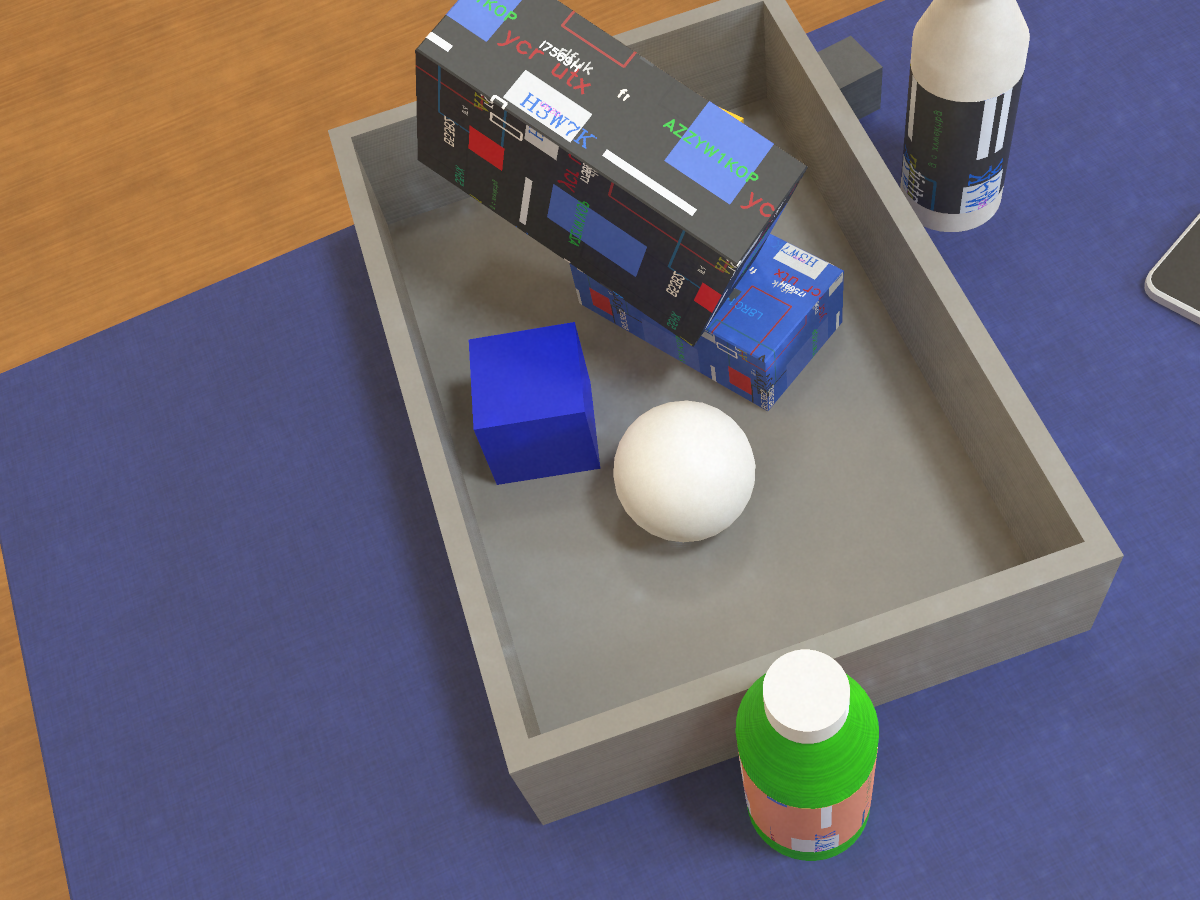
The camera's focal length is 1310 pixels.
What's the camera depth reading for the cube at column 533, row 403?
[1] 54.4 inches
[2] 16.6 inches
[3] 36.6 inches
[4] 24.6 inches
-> 4
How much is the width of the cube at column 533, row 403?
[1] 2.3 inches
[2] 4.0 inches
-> 1
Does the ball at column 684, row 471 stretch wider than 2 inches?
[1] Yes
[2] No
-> 1
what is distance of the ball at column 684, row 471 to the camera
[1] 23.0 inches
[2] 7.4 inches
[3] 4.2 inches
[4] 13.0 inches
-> 1
